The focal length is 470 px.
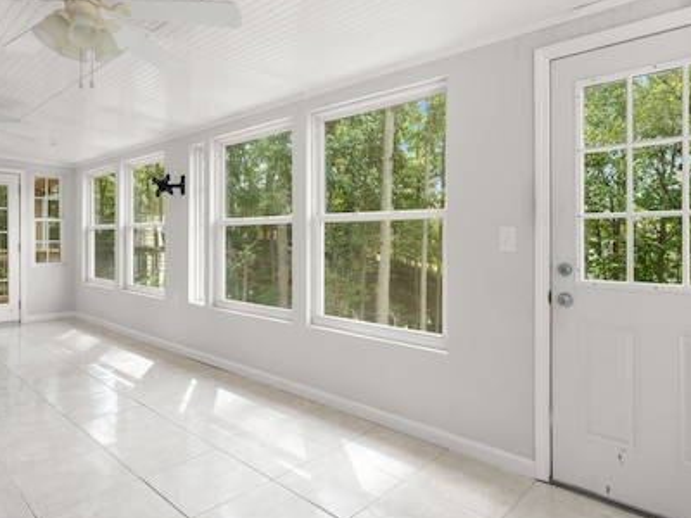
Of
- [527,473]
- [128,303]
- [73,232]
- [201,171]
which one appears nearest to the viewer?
[527,473]

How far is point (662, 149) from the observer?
2.23 metres

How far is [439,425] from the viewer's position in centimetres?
297

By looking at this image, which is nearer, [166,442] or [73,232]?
[166,442]

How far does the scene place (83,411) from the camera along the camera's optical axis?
126 inches

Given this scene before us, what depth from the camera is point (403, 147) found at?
3.25 m

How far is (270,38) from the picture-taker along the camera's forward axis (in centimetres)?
254

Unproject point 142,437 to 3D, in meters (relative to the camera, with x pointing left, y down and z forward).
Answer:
(1.27, 1.10, 2.86)

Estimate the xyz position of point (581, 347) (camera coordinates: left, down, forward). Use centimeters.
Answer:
(-114, 42, 247)

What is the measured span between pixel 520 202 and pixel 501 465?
4.67 feet

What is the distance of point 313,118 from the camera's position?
360cm

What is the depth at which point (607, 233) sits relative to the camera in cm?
238

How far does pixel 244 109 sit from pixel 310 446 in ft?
8.97

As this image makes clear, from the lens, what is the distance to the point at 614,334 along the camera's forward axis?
2.38 metres

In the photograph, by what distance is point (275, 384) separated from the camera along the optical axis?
3.87 m

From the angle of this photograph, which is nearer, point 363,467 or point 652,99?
point 652,99

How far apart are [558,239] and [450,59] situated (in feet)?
4.00

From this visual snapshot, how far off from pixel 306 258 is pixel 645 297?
2152mm

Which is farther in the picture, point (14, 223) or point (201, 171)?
point (14, 223)

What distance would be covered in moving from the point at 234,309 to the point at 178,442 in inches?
64.8

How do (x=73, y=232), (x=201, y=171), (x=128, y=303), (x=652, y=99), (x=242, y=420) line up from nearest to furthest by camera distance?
(x=652, y=99) < (x=242, y=420) < (x=201, y=171) < (x=128, y=303) < (x=73, y=232)

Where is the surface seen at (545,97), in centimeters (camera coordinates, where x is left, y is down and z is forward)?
(-102, -85, 247)

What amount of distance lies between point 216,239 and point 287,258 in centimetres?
91
